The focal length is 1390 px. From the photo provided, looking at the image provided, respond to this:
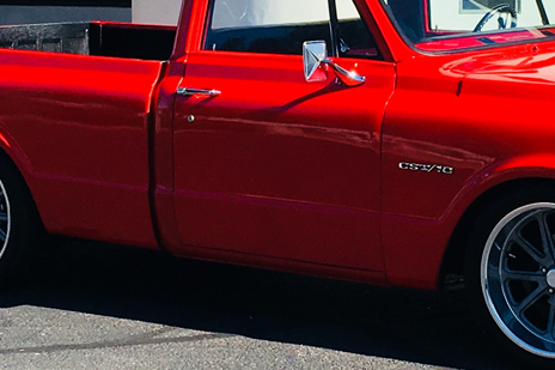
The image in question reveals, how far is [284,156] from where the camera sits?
6123 millimetres

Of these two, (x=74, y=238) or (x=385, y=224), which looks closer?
(x=385, y=224)

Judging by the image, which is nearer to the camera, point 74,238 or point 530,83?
point 530,83

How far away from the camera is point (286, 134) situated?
610 centimetres

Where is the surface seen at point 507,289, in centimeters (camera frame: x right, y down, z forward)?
(94, 42, 566)

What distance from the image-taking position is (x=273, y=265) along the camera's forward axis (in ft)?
20.6

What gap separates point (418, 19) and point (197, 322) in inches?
68.5

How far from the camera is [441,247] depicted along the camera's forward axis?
5.75 meters

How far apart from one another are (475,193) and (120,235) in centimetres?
196

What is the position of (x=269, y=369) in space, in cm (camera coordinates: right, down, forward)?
(-3, 75, 574)

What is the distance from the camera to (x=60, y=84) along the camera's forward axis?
6889mm

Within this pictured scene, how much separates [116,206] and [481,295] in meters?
1.95

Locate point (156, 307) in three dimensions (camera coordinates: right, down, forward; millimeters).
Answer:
(-589, 591, 6867)

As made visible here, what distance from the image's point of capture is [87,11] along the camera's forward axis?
15782mm

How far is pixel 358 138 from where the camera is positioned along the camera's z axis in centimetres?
590

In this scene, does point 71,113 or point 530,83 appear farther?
point 71,113

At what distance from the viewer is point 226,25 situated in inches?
256

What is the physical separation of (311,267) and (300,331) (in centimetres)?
34

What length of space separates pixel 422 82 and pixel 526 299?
1005mm

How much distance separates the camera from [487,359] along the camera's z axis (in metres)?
5.79

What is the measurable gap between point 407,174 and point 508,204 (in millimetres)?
483
